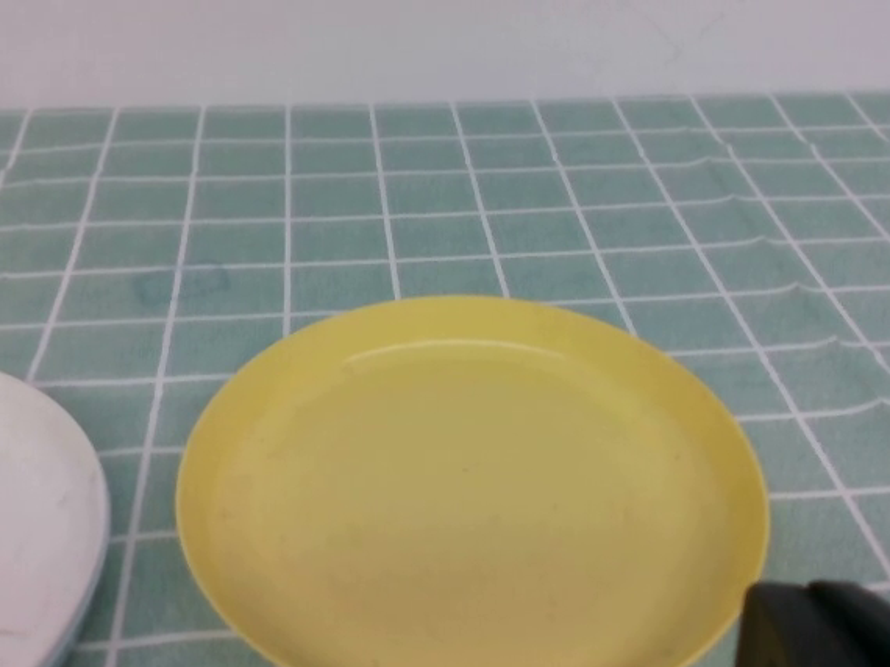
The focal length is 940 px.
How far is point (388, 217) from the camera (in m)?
0.445
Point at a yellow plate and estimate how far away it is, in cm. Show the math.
Position in the image: (469, 499)
Edge pixels: (178, 476), (767, 547)
Span in the image = sqrt((767 - 178)**2 + (547 - 476)**2) = 593 px
Real span ~ 18.7 cm
Depth = focal length * real span / span in the image = 940 * 18.7 / 593 = 29.6 cm
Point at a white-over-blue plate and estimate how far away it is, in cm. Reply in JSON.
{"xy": [2, 545], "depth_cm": 30.3}
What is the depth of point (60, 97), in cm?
50.8
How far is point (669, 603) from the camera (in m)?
0.290
